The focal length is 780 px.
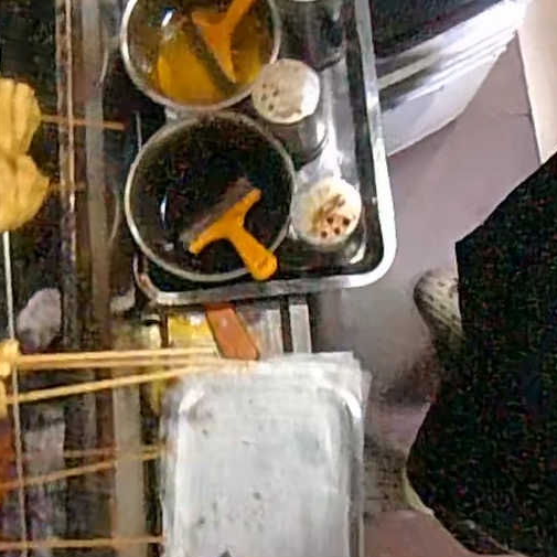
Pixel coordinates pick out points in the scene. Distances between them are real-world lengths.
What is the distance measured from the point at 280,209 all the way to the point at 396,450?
32.64 inches

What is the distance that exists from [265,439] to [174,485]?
0.330 feet

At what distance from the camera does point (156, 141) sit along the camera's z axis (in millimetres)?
753

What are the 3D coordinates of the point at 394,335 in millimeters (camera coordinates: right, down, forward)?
(227, 110, 1520)

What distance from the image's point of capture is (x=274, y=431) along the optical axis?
781mm

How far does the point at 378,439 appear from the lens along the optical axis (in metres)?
1.498

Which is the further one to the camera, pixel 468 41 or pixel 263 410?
pixel 468 41

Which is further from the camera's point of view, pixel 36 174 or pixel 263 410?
pixel 263 410

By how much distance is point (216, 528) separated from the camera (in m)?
0.785

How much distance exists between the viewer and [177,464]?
0.793 m

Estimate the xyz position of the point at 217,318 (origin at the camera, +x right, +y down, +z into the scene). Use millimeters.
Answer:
(-63, 40, 822)

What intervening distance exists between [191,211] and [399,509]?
913 millimetres

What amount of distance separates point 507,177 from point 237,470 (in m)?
1.103

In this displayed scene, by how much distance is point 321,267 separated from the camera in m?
0.823

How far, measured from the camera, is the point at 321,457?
0.771m

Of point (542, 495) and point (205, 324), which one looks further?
point (205, 324)

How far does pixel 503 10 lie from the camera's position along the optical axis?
1.023 meters

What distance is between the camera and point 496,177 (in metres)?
1.653

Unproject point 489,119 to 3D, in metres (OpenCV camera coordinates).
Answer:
(0.461, -0.347, 1.652)

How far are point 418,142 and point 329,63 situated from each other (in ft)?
2.699

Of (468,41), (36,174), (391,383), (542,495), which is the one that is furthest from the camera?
(391,383)

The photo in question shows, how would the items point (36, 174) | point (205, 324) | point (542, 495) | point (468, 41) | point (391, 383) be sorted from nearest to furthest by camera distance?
1. point (36, 174)
2. point (542, 495)
3. point (205, 324)
4. point (468, 41)
5. point (391, 383)

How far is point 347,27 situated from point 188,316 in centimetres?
35.8
